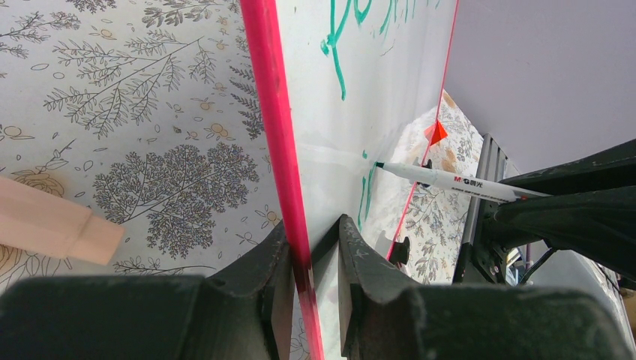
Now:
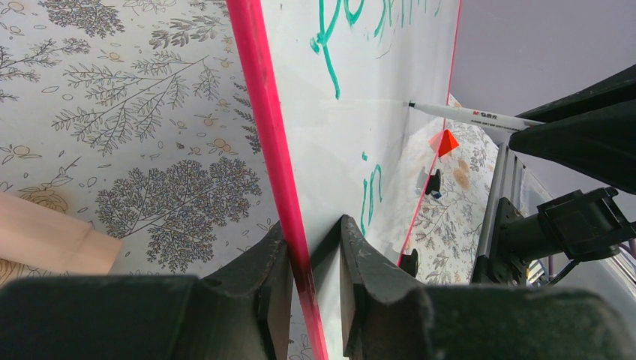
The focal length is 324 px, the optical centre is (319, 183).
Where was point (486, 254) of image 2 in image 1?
[470, 242]
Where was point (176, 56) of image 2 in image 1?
[171, 36]
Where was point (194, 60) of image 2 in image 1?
[189, 41]
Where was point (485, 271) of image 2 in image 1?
[469, 257]
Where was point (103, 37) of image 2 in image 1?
[94, 12]
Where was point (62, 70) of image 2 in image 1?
[51, 47]
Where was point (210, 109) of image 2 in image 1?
[206, 93]
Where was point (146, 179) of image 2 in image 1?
[144, 164]
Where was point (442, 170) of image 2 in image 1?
[431, 160]
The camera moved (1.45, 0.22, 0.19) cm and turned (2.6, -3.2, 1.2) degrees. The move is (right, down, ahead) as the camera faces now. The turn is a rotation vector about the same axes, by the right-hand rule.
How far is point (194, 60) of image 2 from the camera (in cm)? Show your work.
Match in image 1: (189, 41)
Lens distortion: small
Without the rotation = (189, 41) rotated by (-2.6, 3.2, -1.2) degrees = (209, 63)
Shift in x = 209 − 194 = 15 px
Pixels from centre = 209 − 319 = -110 px
Depth = (focal length × move right − pixels from centre × move ahead) / shift = (324 × 1.45 − (-110) × 0.19) / 15 = (469.8 − (-20.9)) / 15 = 490.7 / 15 = 32.7 cm
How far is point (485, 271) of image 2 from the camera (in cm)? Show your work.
Match in image 1: (469, 257)
Lens distortion: small
Without the rotation = (469, 257) rotated by (-2.6, 3.2, -1.2) degrees = (495, 272)
Shift in x = 495 − 485 = 10 px
Pixels from centre = 495 − 319 = 176 px
Depth = (focal length × move right − pixels from centre × move ahead) / shift = (324 × 1.45 − 176 × 0.19) / 10 = (469.8 − 33.44) / 10 = 436.36 / 10 = 43.6 cm
